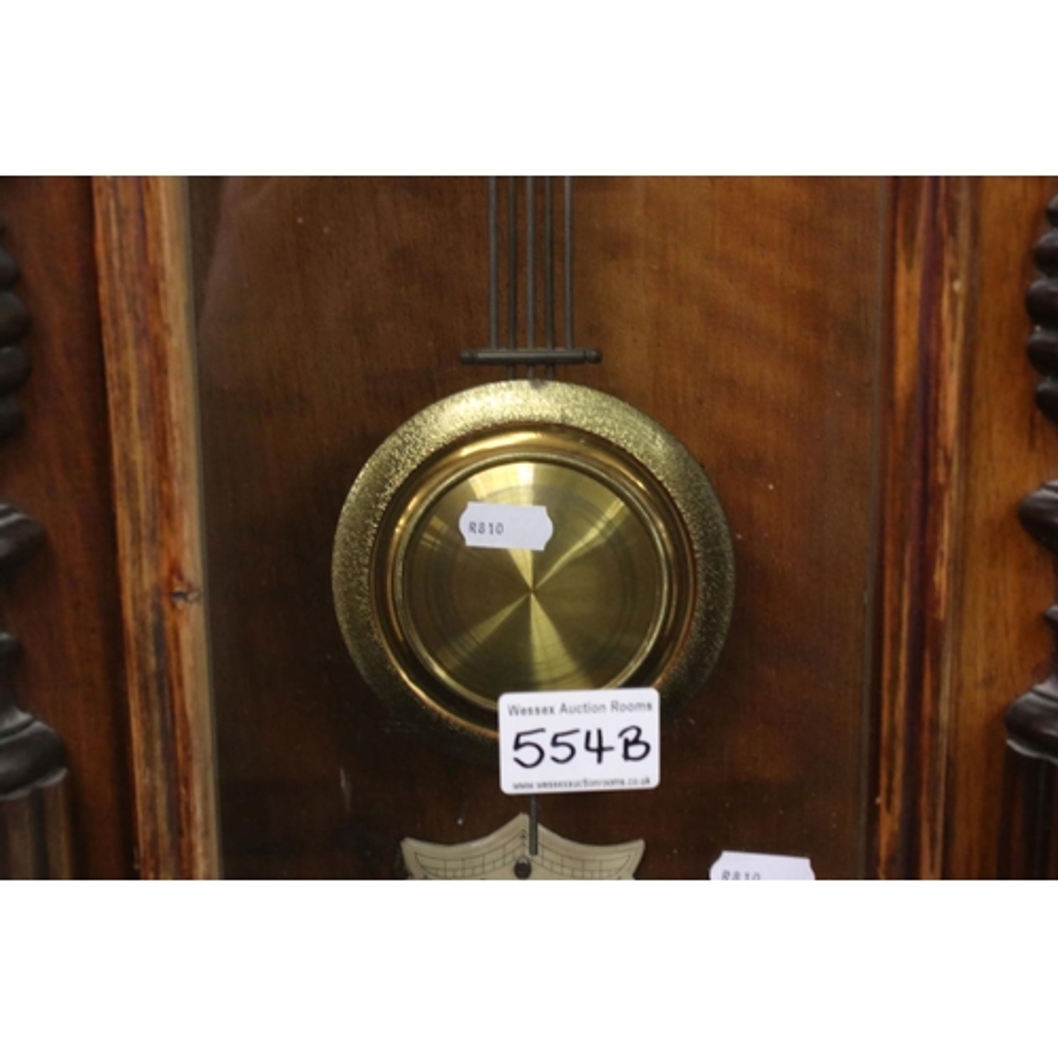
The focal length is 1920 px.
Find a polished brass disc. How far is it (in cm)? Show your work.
Position in the image: (546, 597)
Opposite edges: (335, 585), (724, 534)
Size in the image = sqrt((724 - 335)^2 + (585 - 534)^2) = 392 px
Real size: about 11.2 cm
Depth = focal length * real size / size in the image = 1920 * 11.2 / 392 = 54.9 cm
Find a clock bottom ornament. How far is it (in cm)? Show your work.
Position in the image: (521, 858)
Opposite edges: (403, 855), (642, 858)
Size in the image = sqrt((642 - 403)^2 + (858 - 855)^2) = 239 px
Real size: about 7.1 cm
Depth = focal length * real size / size in the image = 1920 * 7.1 / 239 = 57.0 cm
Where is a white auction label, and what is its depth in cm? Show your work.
Position in the image: (578, 741)
Opposite edges: (500, 745), (659, 737)
Size in the image = sqrt((659 - 500)^2 + (745 - 737)^2) = 159 px
Real size: about 4.6 cm
Depth = focal length * real size / size in the image = 1920 * 4.6 / 159 = 55.5 cm
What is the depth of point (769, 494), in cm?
55.9
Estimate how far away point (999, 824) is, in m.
0.56
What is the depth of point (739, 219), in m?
0.55
